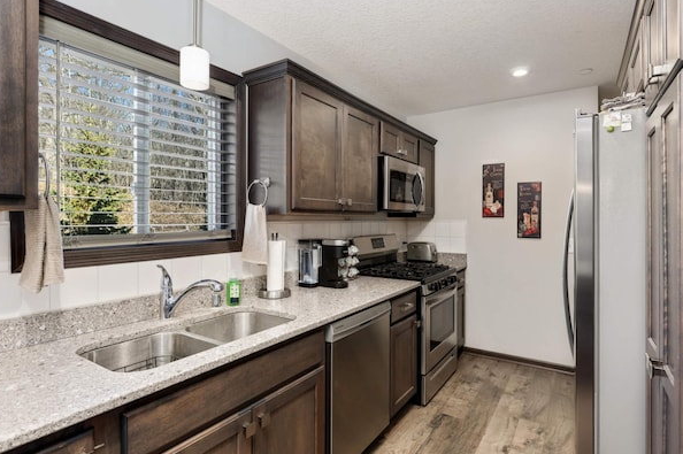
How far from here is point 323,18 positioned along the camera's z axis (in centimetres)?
217

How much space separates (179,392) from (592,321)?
1.71 meters

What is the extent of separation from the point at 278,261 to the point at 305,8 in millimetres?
1457

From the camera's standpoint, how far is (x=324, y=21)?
7.22ft

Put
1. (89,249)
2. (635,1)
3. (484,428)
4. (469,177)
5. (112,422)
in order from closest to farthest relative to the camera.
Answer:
(112,422)
(89,249)
(635,1)
(484,428)
(469,177)

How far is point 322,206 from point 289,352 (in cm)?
99

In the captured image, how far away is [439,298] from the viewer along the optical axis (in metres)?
3.00

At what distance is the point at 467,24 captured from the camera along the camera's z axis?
2167 millimetres

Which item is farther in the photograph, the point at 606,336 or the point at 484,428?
the point at 484,428

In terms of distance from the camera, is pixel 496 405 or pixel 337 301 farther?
pixel 496 405

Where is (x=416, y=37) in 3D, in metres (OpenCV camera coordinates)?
(0.49, -1.23, 2.35)

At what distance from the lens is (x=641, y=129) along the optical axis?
1.53m

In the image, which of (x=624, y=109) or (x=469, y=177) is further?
(x=469, y=177)

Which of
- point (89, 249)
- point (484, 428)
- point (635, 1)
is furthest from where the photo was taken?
point (484, 428)

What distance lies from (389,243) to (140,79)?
2527 mm

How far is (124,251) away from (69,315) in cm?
32

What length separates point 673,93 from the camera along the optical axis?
101cm

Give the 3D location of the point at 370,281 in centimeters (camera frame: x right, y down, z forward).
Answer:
(23, 41, 279)

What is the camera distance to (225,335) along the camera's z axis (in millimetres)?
1914

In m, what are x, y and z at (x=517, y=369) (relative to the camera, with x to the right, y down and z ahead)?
(1.66, 1.34, 3.43)

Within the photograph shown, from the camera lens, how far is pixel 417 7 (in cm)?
201

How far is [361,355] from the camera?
206 centimetres

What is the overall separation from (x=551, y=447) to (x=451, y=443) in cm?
62
